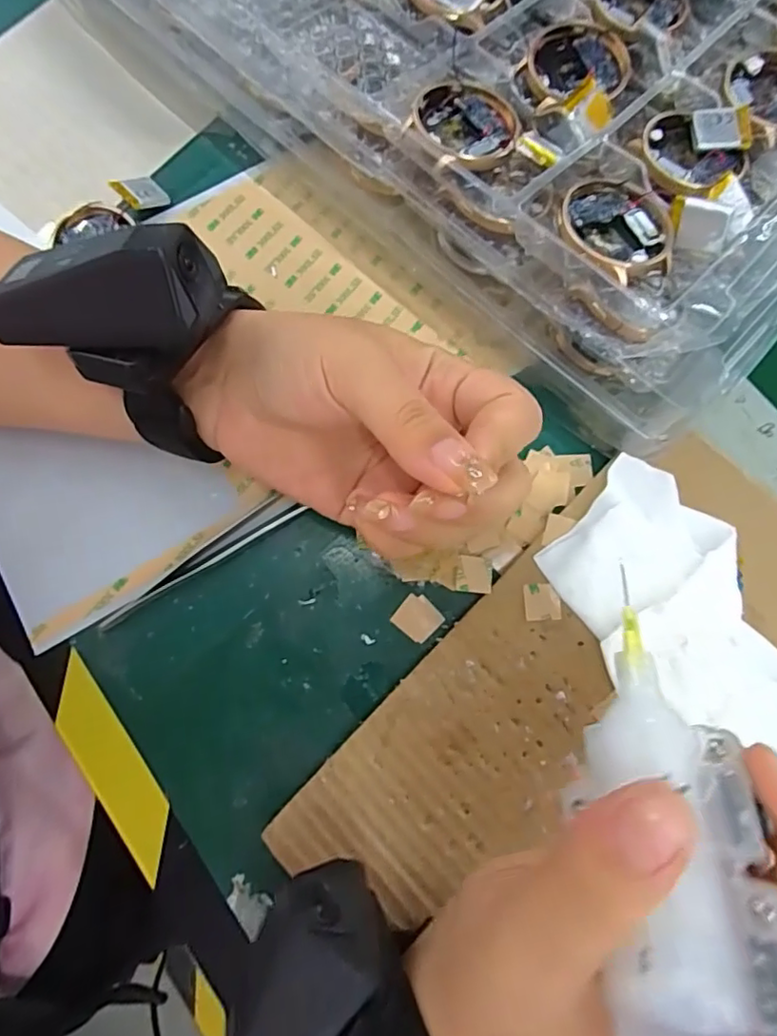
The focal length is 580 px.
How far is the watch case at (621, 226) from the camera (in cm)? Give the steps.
Endpoints: (560, 232), (669, 232)
Actual size: about 4.2 cm
Size in the image = 669 - 560 = 109 px
Depth = focal length * actual size / size in the image = 580 * 4.2 / 109 = 22.3 cm
